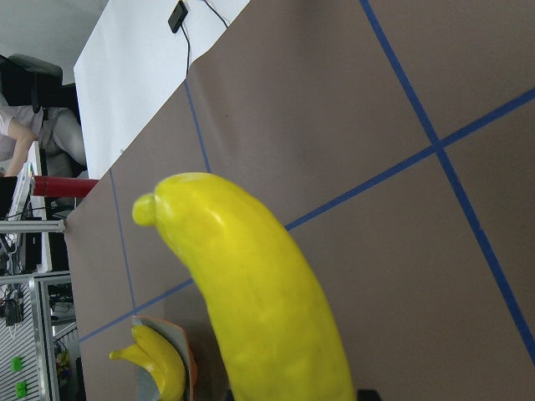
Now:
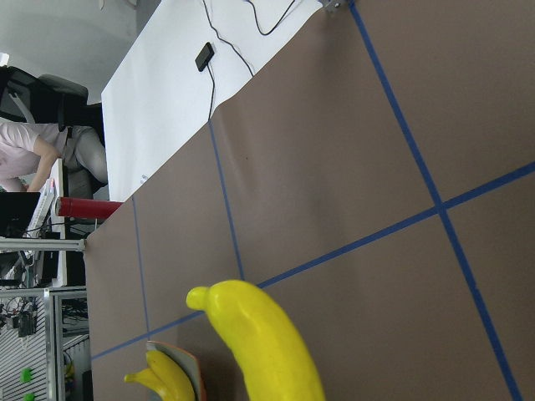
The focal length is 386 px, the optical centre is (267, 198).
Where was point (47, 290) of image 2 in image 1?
[31, 276]
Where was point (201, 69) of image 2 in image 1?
[174, 30]
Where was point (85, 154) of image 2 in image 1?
[63, 137]
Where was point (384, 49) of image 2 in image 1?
out of view
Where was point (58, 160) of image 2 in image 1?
[35, 143]
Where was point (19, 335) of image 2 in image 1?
[7, 324]
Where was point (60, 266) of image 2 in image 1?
[44, 250]
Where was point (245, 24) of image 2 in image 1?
out of view
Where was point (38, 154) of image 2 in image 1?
[13, 138]
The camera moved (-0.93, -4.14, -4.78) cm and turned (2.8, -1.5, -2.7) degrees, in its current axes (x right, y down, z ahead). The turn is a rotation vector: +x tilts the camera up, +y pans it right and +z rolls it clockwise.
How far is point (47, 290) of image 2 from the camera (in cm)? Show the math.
Same point in image 1: (31, 276)
Lens distortion: small
Corrected for the turn = (31, 276) rotated by (-2.8, 1.5, 2.7) degrees = (39, 283)
Disparity in x = 39 − 47 = -8 px, too small to triangulate
Depth by eye ≈ 180.2 cm
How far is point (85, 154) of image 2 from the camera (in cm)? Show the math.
Same point in image 1: (63, 137)
Lens distortion: small
Corrected for the turn = (63, 137) rotated by (-2.8, 1.5, 2.7) degrees = (80, 148)
Disparity in y = 148 − 154 = -6 px, too small to triangulate
Depth by eye ≈ 237.7 cm
